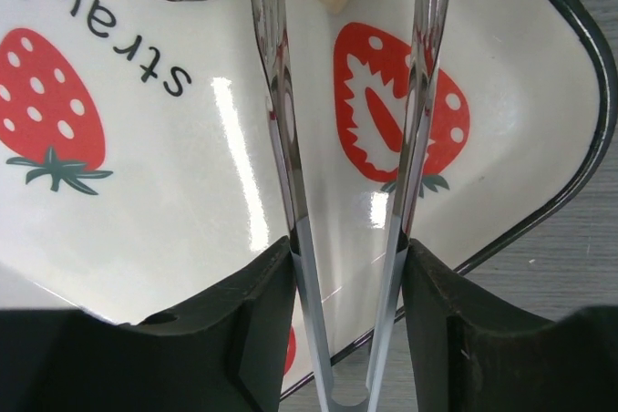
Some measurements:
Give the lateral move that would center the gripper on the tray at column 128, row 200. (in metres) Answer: 0.09 metres to the left
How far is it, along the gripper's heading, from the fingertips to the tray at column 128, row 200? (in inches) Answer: 1 inch
